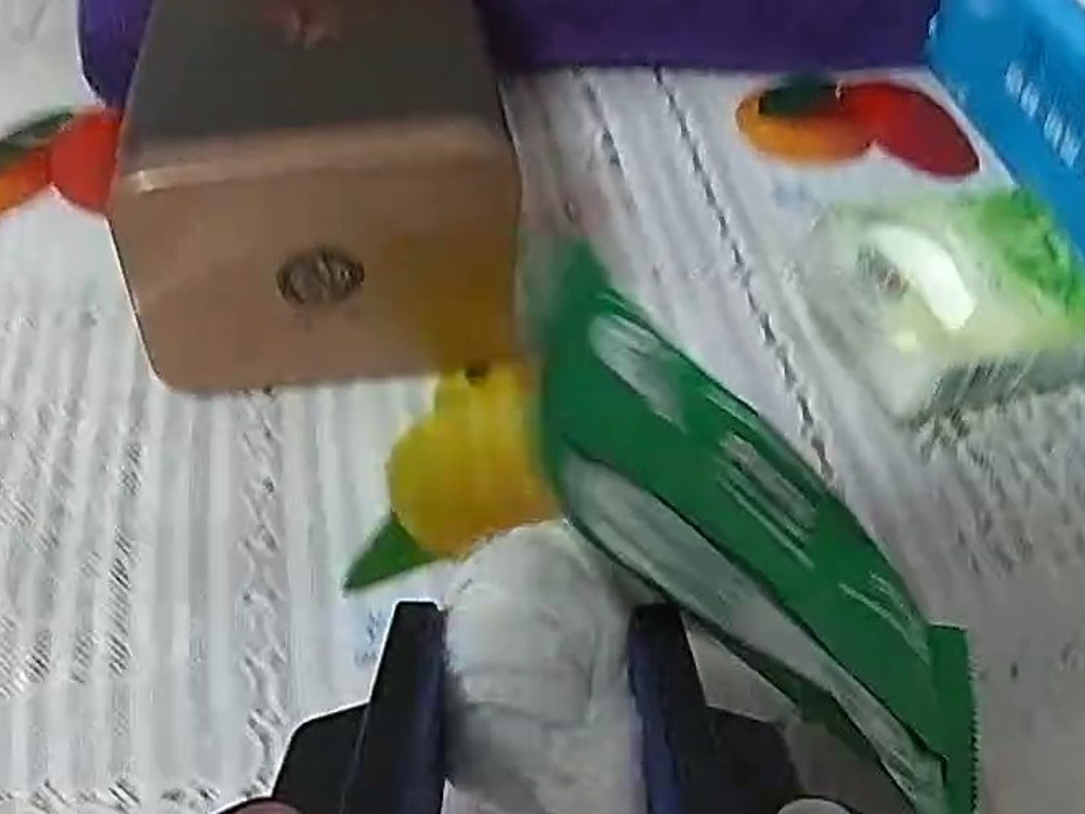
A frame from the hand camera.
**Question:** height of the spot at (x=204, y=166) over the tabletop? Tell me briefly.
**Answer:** Its height is 5.9 cm.

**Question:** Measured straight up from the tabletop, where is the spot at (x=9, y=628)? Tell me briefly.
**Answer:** Its height is 0.0 cm.

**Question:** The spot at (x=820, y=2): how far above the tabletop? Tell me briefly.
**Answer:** Its height is 2.6 cm.

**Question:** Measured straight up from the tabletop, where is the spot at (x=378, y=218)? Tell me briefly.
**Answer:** It's 4.5 cm up.

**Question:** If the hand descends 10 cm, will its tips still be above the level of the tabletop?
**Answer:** Nope.

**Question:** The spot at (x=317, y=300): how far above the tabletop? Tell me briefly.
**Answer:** It's 2.5 cm up.

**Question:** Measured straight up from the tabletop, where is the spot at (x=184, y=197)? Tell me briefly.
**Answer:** It's 5.4 cm up.

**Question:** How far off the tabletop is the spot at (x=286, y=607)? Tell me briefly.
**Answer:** Its height is 0.0 cm.

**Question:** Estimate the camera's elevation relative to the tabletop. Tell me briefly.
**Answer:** It's 17.5 cm up.

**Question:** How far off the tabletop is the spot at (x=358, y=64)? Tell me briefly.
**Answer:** Its height is 6.1 cm.

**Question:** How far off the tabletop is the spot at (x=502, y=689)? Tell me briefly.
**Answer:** It's 6.5 cm up.

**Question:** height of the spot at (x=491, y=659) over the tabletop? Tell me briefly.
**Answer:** It's 6.7 cm up.

